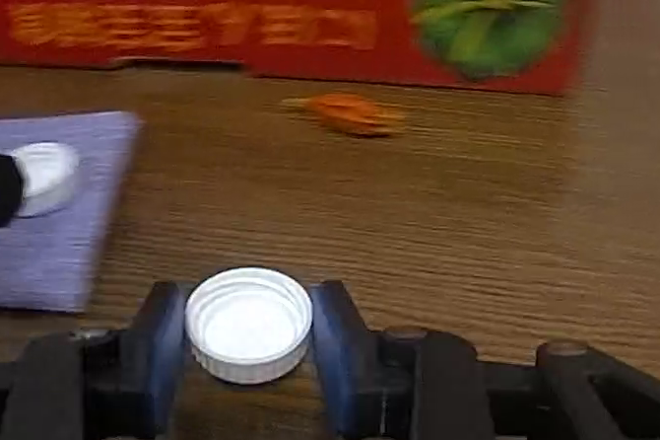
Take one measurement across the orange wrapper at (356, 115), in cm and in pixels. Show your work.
Real size: about 4.4 cm
Edge pixels: (289, 99), (403, 127)
Size in the image = sqrt((403 - 289)^2 + (127 - 99)^2) = 117 px
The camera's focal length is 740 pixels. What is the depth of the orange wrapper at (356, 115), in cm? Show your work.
Depth = focal length * real size / size in the image = 740 * 4.4 / 117 = 27.8 cm
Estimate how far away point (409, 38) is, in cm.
27.2
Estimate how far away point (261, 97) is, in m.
0.286
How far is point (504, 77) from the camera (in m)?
0.272
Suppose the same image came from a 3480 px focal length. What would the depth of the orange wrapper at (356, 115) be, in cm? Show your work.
Depth = focal length * real size / size in the image = 3480 * 4.4 / 117 = 130.9 cm
